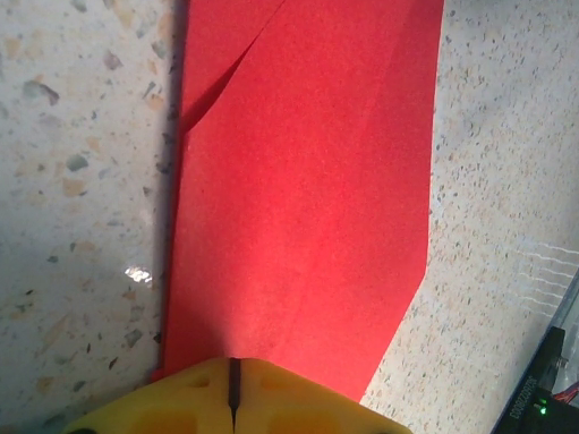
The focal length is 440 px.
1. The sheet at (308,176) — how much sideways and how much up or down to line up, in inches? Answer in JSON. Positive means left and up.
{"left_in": -0.6, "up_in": 1.4}
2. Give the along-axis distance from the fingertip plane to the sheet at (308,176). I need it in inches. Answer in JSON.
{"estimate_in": 1.0}
